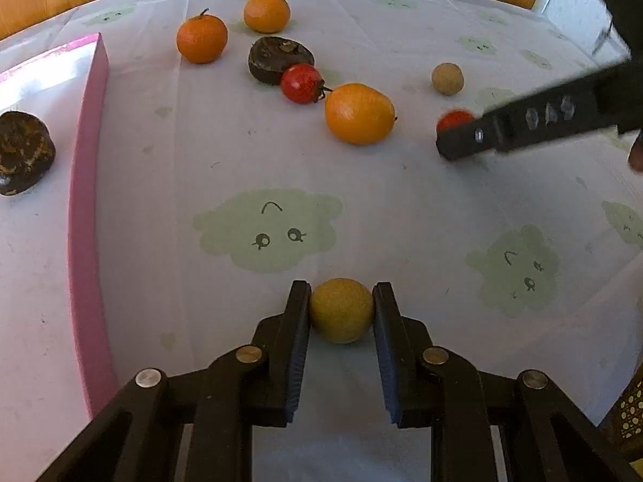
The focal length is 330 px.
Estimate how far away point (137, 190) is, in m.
0.144
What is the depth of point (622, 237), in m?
0.186
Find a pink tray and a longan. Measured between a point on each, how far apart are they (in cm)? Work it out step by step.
Pink tray: at (86, 172), depth ≈ 12.7 cm
Longan: at (341, 309), depth ≈ 10.5 cm
Offset in the image plane ≈ 13.3 cm
Depth offset = 12.7 − 10.5 = 2.2 cm
Straight-line distance = √(offset in the image plane² + depth offset²) = √(13.3² + 2.2²) = 13.5 cm
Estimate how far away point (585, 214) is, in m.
0.191
